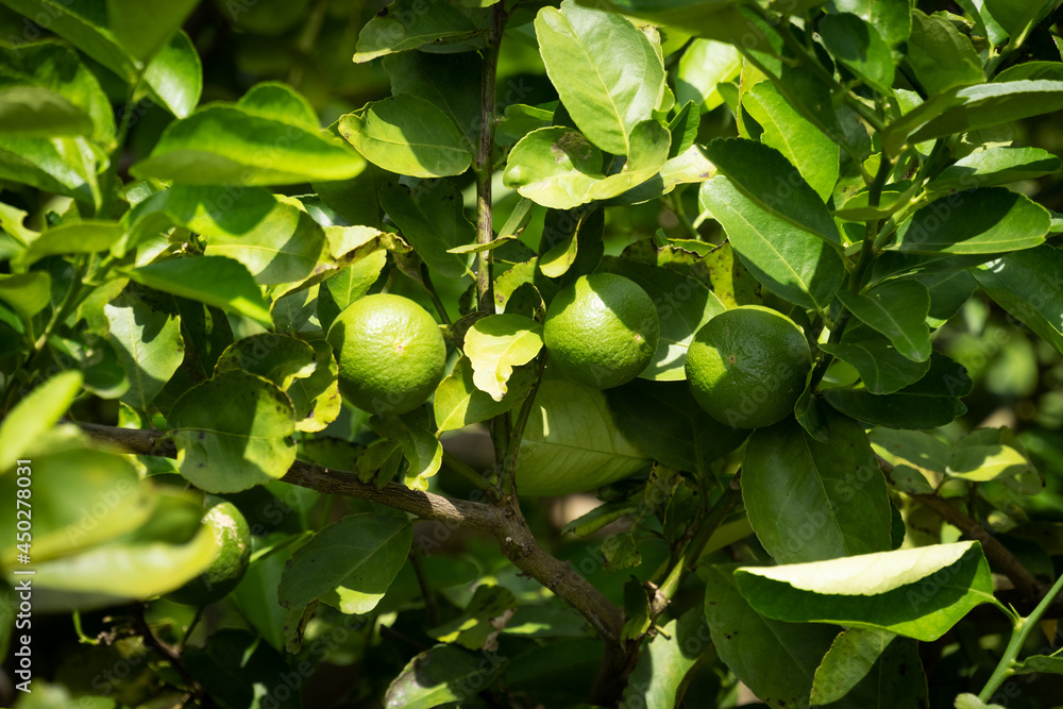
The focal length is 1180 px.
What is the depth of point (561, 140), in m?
0.447
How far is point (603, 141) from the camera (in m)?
0.443
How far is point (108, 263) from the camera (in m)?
0.375
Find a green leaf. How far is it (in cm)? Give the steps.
Position in the image: (875, 590)
Edge pixels: (741, 592), (992, 586)
Apparent span = √((992 - 741)² + (592 - 586)²) = 251 px
Real span ≈ 9.0 cm
Depth = focal length × real span / apparent span = 1180 × 9.0 / 251 = 42.3 cm
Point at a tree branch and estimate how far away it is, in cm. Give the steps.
Position in the image: (423, 508)
Edge pixels: (83, 423), (623, 619)
Apparent span = √((623 - 83)² + (619 - 423)²) = 574 px
Real span ≈ 22.2 cm
Depth = focal length × real span / apparent span = 1180 × 22.2 / 574 = 45.6 cm
